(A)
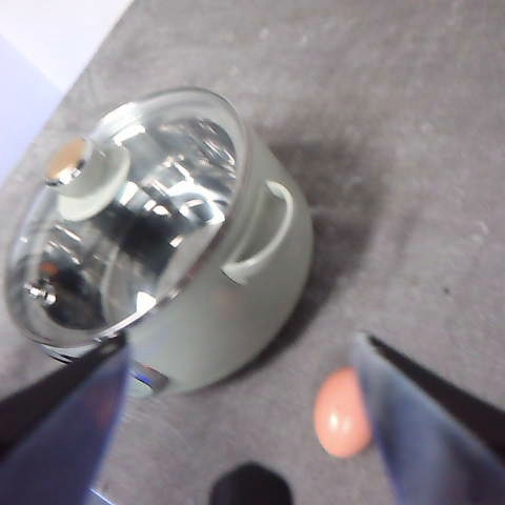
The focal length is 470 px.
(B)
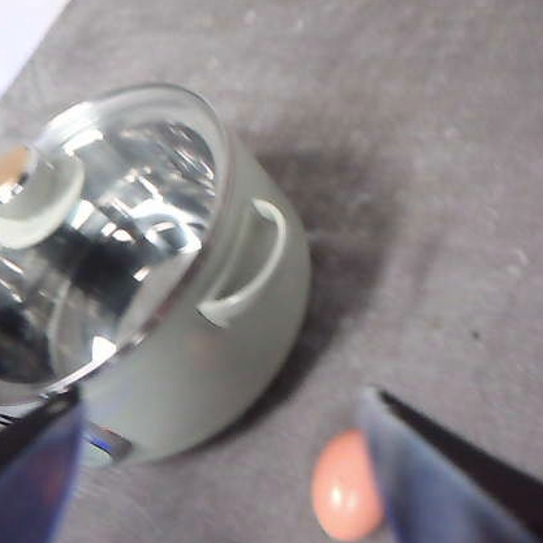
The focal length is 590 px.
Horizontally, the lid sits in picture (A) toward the left.
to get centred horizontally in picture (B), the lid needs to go right.
